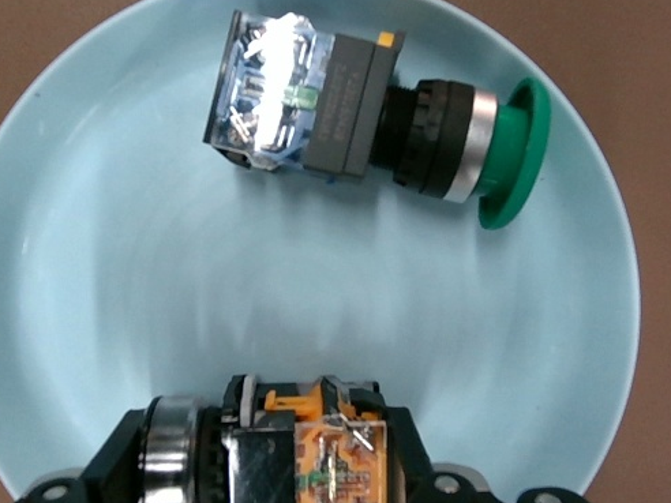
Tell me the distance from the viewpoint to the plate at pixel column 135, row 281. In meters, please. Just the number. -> 0.156
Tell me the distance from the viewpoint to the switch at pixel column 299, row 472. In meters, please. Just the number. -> 0.131
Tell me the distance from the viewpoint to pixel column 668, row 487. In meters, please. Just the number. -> 0.172
